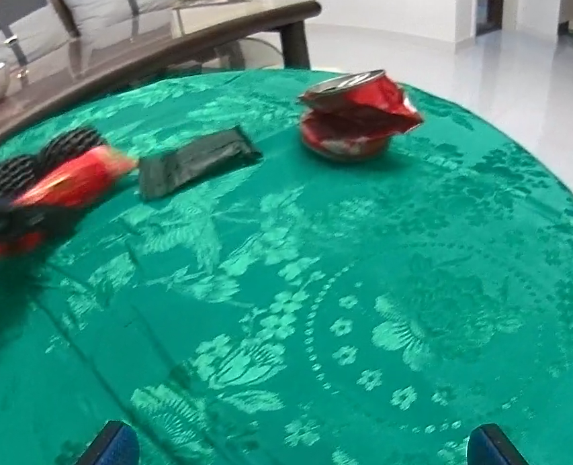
distance camera to the pouch @ (x=201, y=166): 27.9 cm
the surface at (x=229, y=182) depth: 27.0 cm
dist the can @ (x=355, y=119) to the surface at (x=374, y=304): 13.2 cm
estimated depth of the can @ (x=355, y=119): 25.5 cm
the surface at (x=170, y=425) z distance from camera: 13.6 cm
the surface at (x=412, y=364) distance from lens: 14.7 cm
lens-to-surface at (x=374, y=304) distance: 17.3 cm
closer to viewer the surface at (x=52, y=190) vs the surface at (x=436, y=234): The surface at (x=436, y=234)
